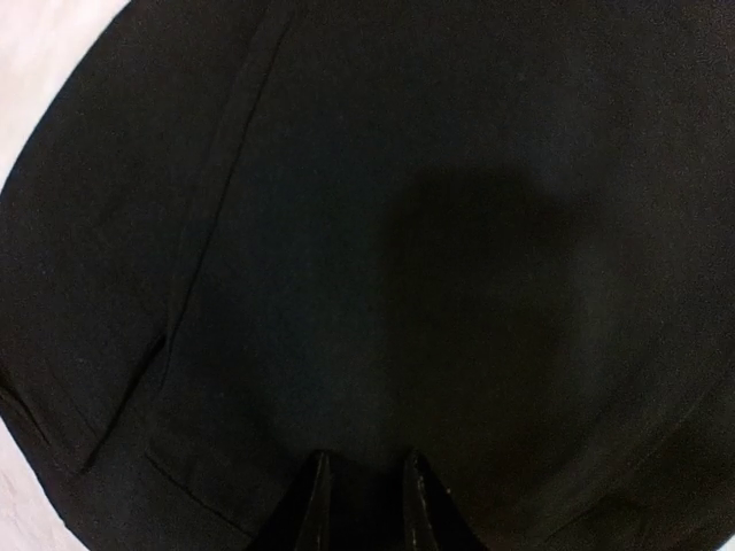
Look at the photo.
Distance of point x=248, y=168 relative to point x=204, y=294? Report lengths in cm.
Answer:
3.3 cm
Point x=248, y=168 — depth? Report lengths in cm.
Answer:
8.7 cm
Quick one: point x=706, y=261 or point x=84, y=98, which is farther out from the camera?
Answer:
point x=84, y=98
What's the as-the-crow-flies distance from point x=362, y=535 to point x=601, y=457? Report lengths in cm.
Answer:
6.7 cm
